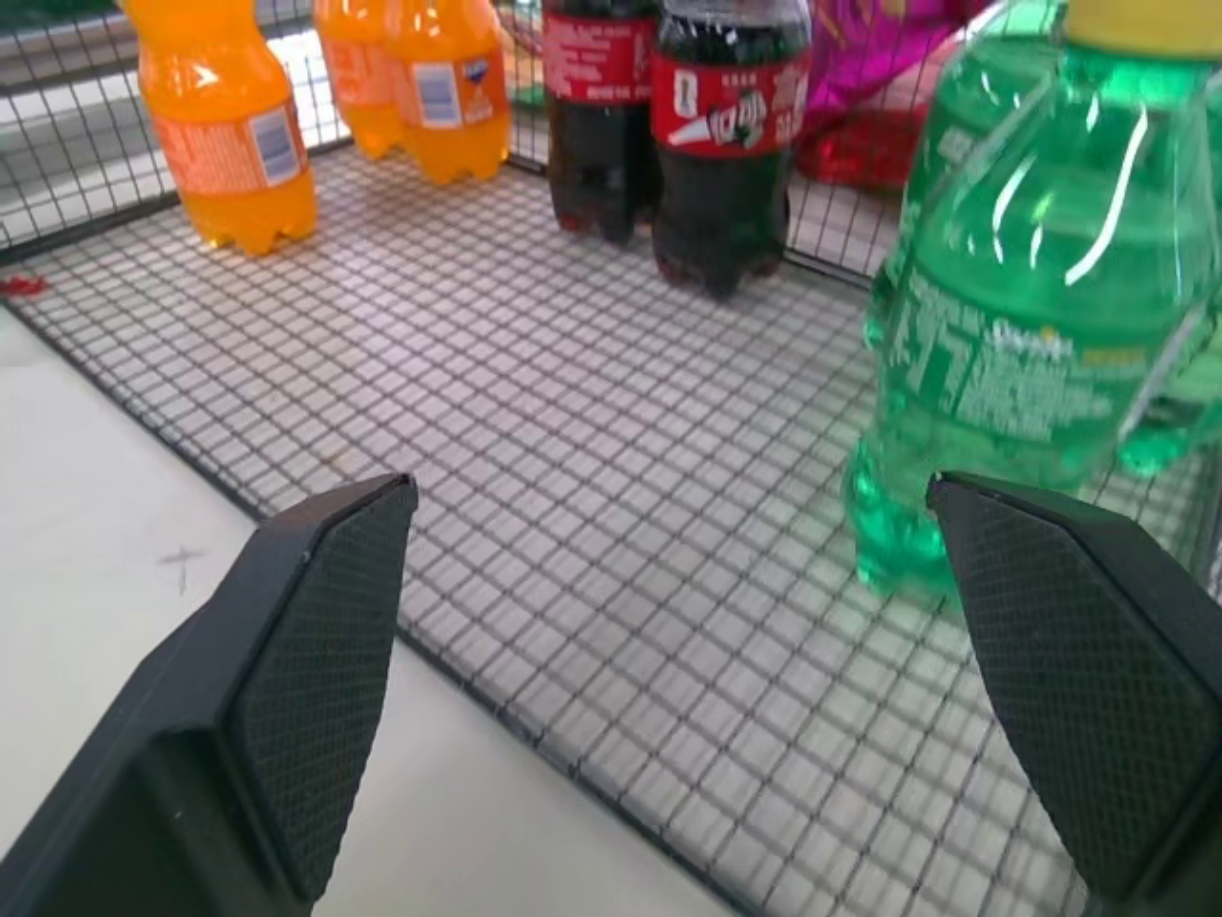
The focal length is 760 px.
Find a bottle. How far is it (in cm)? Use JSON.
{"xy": [732, 62], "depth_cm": 27.1}
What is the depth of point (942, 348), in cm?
16.8
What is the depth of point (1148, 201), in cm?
14.6
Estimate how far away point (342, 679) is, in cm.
7.6
